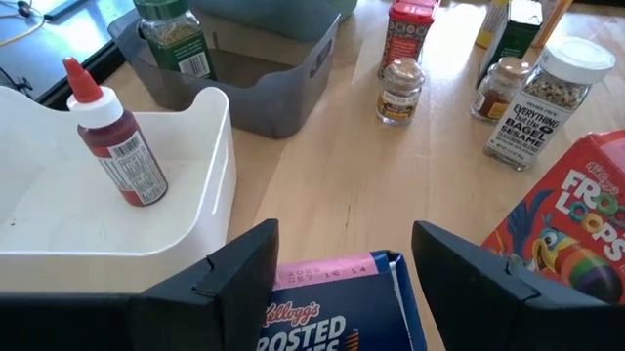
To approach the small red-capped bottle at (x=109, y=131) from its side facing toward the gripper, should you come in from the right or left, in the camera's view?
Right

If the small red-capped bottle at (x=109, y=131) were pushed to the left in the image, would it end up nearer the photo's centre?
No

